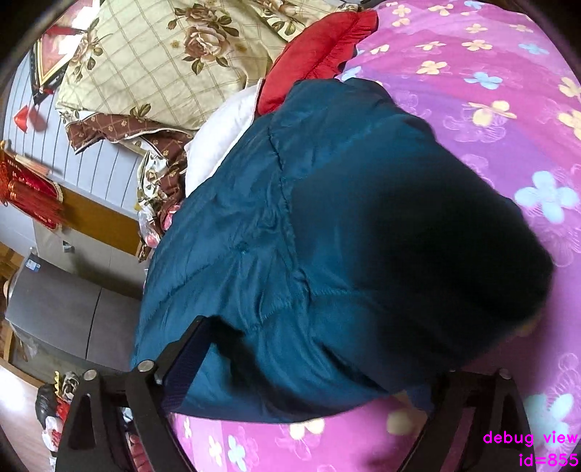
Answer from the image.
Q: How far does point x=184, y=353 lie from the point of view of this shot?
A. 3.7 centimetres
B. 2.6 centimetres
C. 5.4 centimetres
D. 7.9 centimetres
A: D
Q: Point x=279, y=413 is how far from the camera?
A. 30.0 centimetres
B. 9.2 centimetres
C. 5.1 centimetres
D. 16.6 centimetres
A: B
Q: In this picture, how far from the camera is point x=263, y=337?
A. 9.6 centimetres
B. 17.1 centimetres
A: A
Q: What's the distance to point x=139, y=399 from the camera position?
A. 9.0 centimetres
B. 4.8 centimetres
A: B
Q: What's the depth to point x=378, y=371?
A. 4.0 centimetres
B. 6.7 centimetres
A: B
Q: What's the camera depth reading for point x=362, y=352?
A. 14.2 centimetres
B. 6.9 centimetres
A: B
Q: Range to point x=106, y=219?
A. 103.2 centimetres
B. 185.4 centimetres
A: A
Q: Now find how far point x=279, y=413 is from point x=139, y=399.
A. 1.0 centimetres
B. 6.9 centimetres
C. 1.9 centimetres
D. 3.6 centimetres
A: B
